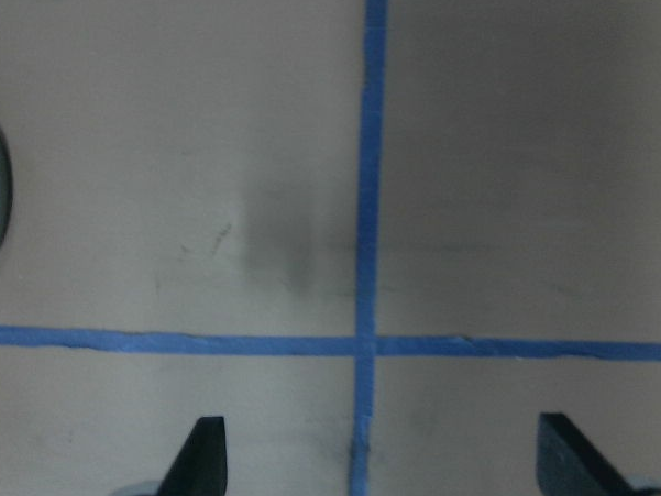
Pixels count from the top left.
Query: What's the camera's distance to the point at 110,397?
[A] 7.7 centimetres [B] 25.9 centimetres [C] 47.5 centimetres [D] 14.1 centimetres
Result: B
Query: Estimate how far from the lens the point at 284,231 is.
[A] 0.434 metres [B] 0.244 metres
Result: B
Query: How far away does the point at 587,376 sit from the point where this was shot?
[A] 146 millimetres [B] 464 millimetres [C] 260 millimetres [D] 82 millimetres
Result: C
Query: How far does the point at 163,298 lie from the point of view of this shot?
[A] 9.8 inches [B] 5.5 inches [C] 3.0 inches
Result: A
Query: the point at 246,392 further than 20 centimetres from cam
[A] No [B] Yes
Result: B
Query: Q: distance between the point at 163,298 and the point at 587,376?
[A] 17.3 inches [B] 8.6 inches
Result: B
